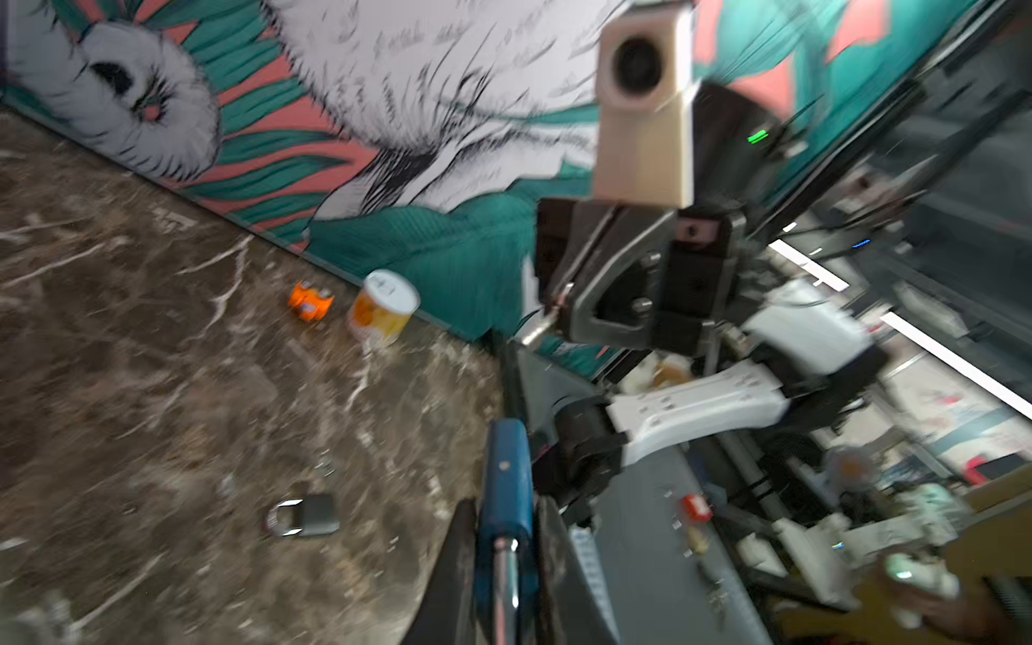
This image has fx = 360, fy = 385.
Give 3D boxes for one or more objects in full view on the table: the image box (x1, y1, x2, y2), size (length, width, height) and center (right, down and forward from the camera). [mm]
orange plastic toy: [289, 281, 334, 321]; [54, 42, 19]; [-246, -23, 441] mm

